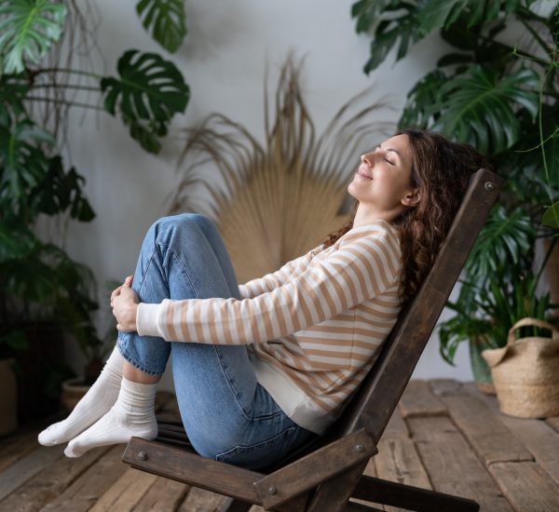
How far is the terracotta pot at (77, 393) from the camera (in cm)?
299.2
